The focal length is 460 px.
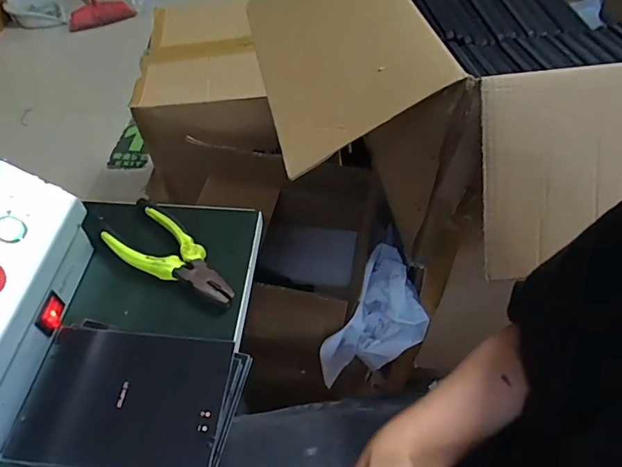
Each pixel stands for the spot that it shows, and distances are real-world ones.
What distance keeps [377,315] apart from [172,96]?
68.2 centimetres

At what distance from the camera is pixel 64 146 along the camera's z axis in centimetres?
160.7

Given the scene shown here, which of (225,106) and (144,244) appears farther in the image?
(225,106)

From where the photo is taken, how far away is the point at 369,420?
503mm

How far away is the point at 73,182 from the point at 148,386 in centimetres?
144.8

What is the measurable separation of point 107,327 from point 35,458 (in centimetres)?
10.5

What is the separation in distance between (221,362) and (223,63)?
0.82m

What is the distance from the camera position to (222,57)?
1.03 metres

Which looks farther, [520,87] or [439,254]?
[439,254]

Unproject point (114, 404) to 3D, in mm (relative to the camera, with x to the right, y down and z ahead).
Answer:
(-147, 128, 345)

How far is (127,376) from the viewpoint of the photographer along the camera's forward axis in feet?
1.17

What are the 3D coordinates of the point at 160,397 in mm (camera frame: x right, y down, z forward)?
(-114, 124, 345)

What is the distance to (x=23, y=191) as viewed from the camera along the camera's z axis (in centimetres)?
35.7

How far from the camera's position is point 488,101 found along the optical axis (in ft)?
1.30

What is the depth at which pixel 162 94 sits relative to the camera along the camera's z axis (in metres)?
1.03

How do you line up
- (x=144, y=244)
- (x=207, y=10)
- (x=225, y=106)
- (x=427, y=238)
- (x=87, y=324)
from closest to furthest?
(x=87, y=324) → (x=144, y=244) → (x=427, y=238) → (x=225, y=106) → (x=207, y=10)

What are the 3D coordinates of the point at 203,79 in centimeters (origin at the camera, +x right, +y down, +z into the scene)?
(-24.0, -34.5, 102.6)

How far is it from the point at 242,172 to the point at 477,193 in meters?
0.49

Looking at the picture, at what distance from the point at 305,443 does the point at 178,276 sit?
23.7 cm

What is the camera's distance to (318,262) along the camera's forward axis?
101.6 cm

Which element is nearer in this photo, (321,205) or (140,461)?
(140,461)

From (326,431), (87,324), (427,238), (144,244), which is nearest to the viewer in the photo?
(87,324)

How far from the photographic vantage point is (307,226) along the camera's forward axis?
1.02 metres
